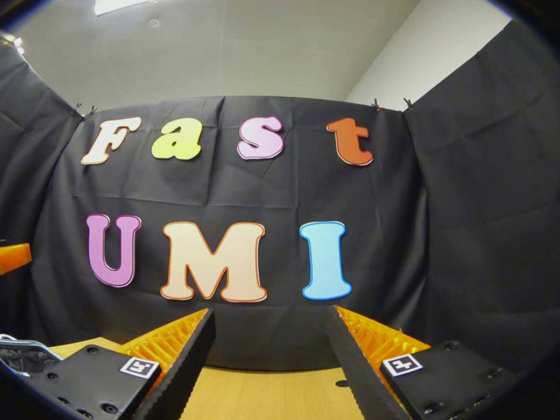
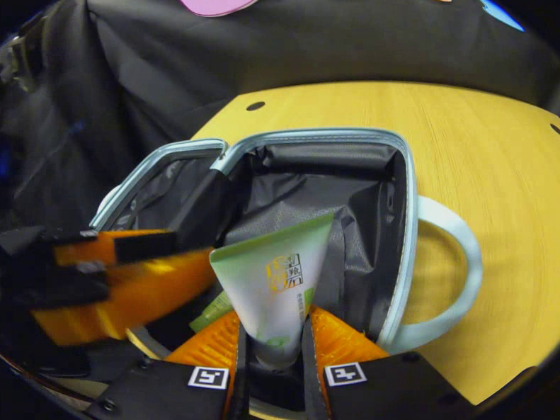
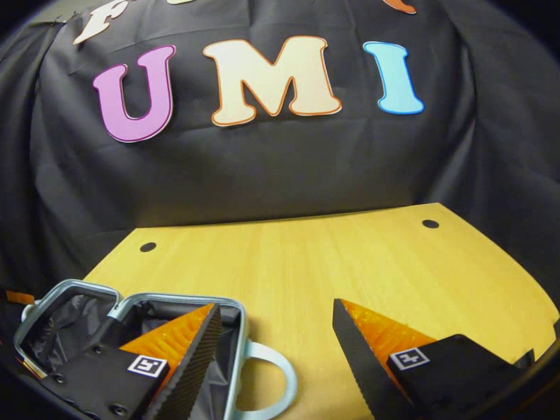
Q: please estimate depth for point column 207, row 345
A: 10.8 centimetres.
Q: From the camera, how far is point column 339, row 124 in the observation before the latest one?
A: 39.1 centimetres.
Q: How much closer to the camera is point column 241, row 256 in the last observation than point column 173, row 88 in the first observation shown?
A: 149.3 centimetres.
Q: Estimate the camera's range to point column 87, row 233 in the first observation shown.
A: 67.2 centimetres.
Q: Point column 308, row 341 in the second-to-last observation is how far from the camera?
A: 9.6 centimetres.
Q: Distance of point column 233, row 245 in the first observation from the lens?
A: 74.0 centimetres.
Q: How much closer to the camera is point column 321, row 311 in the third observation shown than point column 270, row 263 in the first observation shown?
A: 37.5 centimetres.
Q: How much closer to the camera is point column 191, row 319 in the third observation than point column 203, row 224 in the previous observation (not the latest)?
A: 16.4 centimetres.
